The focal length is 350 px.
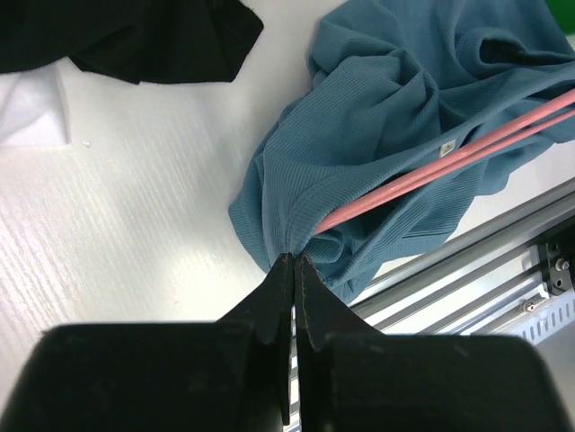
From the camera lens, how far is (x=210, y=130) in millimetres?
228

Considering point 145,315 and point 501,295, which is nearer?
point 145,315

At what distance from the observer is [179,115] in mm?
220

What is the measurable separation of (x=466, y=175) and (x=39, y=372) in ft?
0.835

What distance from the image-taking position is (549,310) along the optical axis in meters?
0.369

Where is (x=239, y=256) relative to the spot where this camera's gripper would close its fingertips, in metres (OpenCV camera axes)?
(-0.038, 0.010, 0.101)

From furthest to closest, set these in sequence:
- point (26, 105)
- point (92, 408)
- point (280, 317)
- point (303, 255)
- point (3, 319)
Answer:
point (3, 319)
point (26, 105)
point (303, 255)
point (280, 317)
point (92, 408)

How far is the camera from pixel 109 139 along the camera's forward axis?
21.0 centimetres

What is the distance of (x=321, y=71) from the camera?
233mm

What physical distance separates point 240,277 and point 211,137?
10.0 centimetres

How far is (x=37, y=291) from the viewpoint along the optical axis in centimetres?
21.1

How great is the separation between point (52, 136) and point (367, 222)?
19.6cm

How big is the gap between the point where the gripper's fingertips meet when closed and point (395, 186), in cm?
6.2

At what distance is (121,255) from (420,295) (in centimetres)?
24.5

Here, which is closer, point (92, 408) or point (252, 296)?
point (92, 408)

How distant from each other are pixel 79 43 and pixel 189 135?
0.075 m

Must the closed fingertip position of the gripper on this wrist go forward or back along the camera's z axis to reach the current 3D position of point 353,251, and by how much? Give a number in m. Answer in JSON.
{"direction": "forward", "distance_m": 0.084}

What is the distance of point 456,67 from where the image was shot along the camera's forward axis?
24.9cm

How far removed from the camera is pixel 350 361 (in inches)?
1.24

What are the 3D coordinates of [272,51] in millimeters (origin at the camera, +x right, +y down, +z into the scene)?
(-13, -110, 233)

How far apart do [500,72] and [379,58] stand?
100 mm

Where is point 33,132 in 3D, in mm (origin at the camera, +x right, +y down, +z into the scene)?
(-142, -46, 190)

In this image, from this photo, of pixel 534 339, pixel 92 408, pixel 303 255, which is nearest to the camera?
pixel 92 408

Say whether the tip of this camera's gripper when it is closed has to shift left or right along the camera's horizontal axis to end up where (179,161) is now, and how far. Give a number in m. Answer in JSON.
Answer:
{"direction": "left", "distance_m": 0.073}

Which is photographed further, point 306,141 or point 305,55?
point 305,55

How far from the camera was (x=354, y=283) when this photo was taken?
0.877 feet

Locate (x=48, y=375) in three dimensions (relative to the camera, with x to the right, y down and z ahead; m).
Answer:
(-0.022, 0.014, 0.031)
